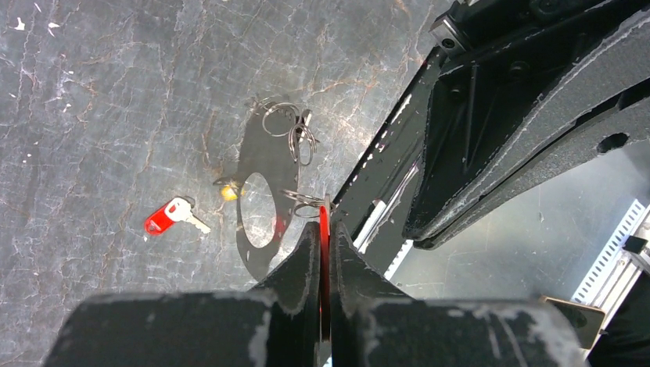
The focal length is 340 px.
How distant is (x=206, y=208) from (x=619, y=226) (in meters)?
0.673

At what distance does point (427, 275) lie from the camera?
47.8 cm

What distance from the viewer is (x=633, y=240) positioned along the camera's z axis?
580 mm

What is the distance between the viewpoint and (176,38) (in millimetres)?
345

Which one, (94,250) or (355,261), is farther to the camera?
(94,250)

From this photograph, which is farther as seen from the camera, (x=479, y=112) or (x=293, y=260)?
(x=479, y=112)

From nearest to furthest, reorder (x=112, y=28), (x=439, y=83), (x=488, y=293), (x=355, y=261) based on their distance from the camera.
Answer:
(x=355, y=261) < (x=439, y=83) < (x=112, y=28) < (x=488, y=293)

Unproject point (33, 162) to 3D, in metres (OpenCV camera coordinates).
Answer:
(-0.283, -0.020, 0.330)

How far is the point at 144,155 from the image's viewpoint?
35.5 centimetres

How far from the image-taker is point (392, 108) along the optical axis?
423 mm

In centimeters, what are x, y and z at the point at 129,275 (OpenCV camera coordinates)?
(-21.4, 10.1, 37.1)

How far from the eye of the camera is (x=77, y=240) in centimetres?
35.2

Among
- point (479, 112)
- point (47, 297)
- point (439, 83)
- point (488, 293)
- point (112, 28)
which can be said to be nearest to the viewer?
point (479, 112)

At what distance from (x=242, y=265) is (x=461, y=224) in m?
0.319

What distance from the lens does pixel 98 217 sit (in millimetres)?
353

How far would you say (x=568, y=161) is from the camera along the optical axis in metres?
0.121

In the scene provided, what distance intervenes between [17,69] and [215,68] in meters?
0.173

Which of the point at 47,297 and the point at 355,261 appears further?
the point at 47,297

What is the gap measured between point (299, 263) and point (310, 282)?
13 mm

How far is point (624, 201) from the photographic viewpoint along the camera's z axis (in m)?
0.565

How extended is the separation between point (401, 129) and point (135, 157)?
0.308m

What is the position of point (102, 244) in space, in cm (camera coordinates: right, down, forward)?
(-23.6, 6.4, 35.8)

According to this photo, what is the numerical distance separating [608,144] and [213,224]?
0.358 meters
